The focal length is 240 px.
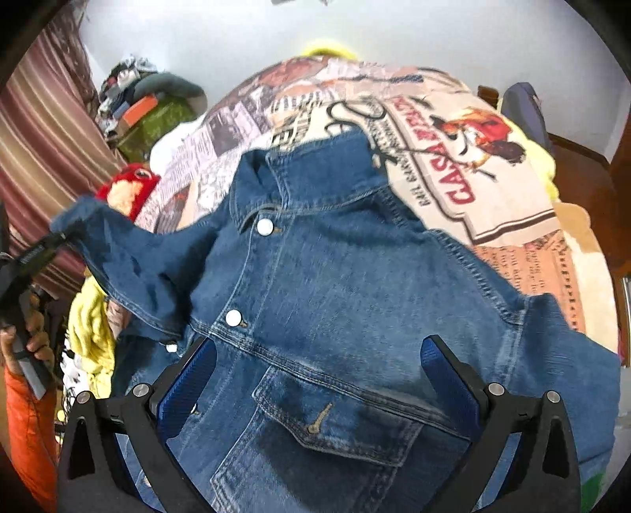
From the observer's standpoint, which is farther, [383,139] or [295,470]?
[383,139]

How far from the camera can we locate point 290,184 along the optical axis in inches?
9.79

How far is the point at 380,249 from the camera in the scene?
21.5 cm

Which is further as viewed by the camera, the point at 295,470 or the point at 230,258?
the point at 230,258

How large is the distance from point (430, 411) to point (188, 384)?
0.517 feet

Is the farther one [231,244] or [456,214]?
[231,244]

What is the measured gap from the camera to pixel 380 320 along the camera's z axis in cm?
18.8

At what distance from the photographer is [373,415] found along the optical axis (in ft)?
0.475

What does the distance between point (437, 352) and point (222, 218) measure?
0.296 m

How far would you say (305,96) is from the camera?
43.0 cm

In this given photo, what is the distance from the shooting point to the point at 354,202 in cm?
21.8

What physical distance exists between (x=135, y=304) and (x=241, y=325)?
0.128 meters

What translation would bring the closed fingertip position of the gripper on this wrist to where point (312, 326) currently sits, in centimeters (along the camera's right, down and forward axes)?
(-0.6, 1.4, 6.9)

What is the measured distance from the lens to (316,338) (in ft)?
0.631

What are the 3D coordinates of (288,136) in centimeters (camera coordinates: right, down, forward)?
(-4.6, -20.6, 34.3)

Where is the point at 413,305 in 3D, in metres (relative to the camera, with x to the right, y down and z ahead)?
(0.079, 0.032, 0.187)

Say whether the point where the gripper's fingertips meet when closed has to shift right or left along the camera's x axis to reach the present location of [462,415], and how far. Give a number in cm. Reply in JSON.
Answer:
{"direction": "right", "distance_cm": 5.2}

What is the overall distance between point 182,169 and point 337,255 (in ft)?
1.588

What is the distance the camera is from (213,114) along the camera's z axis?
1.688 feet

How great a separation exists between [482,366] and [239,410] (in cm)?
20.0

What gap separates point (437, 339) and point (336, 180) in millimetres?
176

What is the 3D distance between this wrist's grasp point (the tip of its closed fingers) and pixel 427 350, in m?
0.058

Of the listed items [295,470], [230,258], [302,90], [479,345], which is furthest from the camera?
[302,90]

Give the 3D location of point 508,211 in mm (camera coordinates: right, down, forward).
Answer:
(219, -63, 209)

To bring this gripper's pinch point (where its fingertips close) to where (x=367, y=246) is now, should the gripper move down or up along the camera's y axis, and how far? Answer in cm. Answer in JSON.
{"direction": "up", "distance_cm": 5.5}

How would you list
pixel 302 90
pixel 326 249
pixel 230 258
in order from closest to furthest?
pixel 326 249 < pixel 230 258 < pixel 302 90

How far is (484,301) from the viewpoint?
17.3cm
